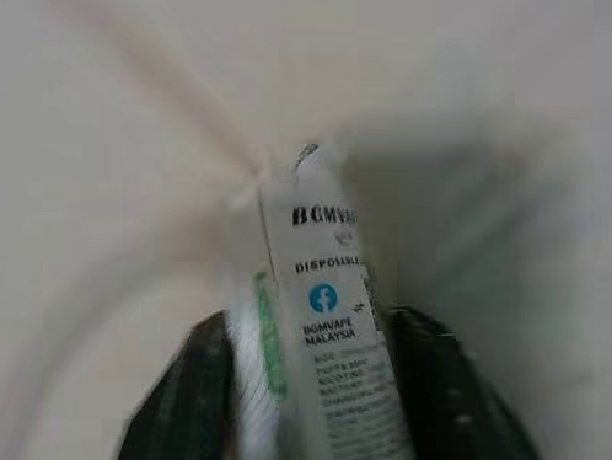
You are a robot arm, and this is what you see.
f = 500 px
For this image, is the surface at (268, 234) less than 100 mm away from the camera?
yep
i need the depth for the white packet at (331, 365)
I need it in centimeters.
approx. 8 cm
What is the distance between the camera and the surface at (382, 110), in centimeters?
approx. 10 cm
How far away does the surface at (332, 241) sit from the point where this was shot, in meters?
approx. 0.09 m
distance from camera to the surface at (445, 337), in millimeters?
approx. 83 mm
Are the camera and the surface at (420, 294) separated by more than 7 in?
nope
